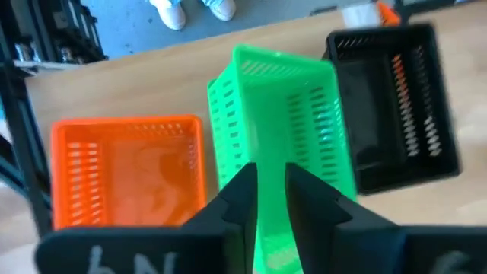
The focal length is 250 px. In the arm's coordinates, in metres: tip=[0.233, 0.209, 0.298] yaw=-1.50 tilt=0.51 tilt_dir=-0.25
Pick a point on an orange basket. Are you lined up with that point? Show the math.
Orange basket: at (129, 181)
Where the gripper would land: (227, 170)
Gap right in the image ≈ -0.099 m
Gap up in the image ≈ -0.011 m
Image right, in the arm's axes = (cos(yaw), sin(yaw)) = (cos(-1.50), sin(-1.50)) = (0.071, -0.997)
Image up, in the arm's axes = (-sin(yaw), cos(yaw)) = (0.997, 0.071)
Move = gap right · image right + gap up · image up = -0.099 · (0.071, -0.997) + (-0.011) · (0.997, 0.071) = (-0.018, 0.098) m
Goal = tip + move = (0.233, 0.209) + (-0.018, 0.098) = (0.215, 0.307) m
Distance to move = √((-0.018)² + 0.098²) = 0.100 m
Lined up (within 0.02 m)? 0.100 ≥ 0.02, so no
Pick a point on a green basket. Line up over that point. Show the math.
Green basket: at (276, 115)
Where the gripper would land: (227, 170)
Gap right in the image ≈ 0.049 m
Gap up in the image ≈ 0.059 m
Image right, in the arm's axes = (cos(yaw), sin(yaw)) = (cos(-1.50), sin(-1.50)) = (0.071, -0.997)
Image up, in the arm's axes = (-sin(yaw), cos(yaw)) = (0.997, 0.071)
Move = gap right · image right + gap up · image up = 0.049 · (0.071, -0.997) + 0.059 · (0.997, 0.071) = (0.062, -0.045) m
Goal = tip + move = (0.233, 0.209) + (0.062, -0.045) = (0.295, 0.164) m
Distance to move = √(0.062² + (-0.045)²) = 0.077 m
Lined up before the move (within 0.02 m)? 0.077 ≥ 0.02, so no
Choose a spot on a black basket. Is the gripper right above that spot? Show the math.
Black basket: at (384, 58)
Where the gripper would land: (227, 170)
Gap right in the image ≈ 0.189 m
Gap up in the image ≈ 0.137 m
Image right, in the arm's axes = (cos(yaw), sin(yaw)) = (cos(-1.50), sin(-1.50)) = (0.071, -0.997)
Image up, in the arm's axes = (-sin(yaw), cos(yaw)) = (0.997, 0.071)
Move = gap right · image right + gap up · image up = 0.189 · (0.071, -0.997) + 0.137 · (0.997, 0.071) = (0.150, -0.179) m
Goal = tip + move = (0.233, 0.209) + (0.150, -0.179) = (0.383, 0.030) m
Distance to move = √(0.150² + (-0.179)²) = 0.234 m
Lined up (within 0.02 m)? 0.234 ≥ 0.02, so no
